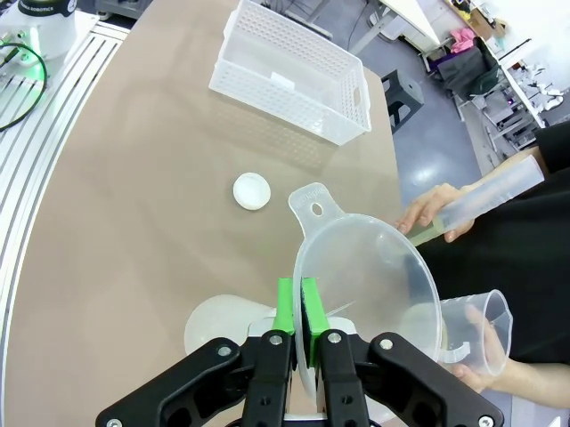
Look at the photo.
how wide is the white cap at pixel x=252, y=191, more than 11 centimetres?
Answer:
no
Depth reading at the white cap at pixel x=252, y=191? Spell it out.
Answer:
forty-five centimetres
